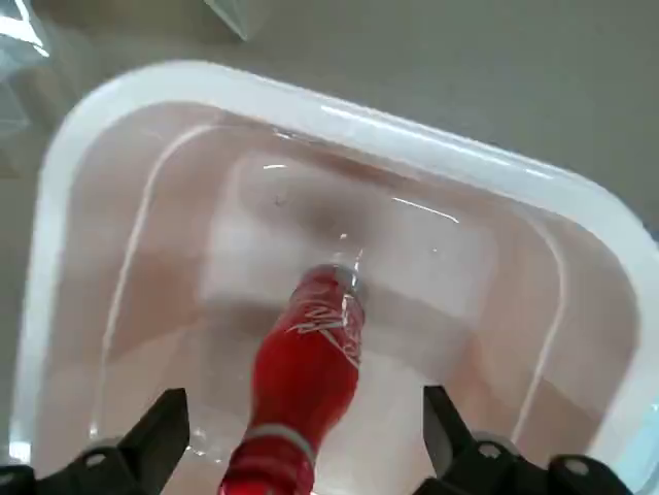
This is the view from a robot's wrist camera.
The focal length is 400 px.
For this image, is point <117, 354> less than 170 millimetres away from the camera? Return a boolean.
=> False
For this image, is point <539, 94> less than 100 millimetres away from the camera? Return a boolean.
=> False
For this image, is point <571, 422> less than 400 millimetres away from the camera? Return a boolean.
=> True
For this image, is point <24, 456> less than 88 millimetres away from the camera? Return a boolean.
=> False
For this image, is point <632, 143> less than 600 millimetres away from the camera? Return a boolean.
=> True
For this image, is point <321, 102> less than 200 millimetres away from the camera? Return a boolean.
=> True
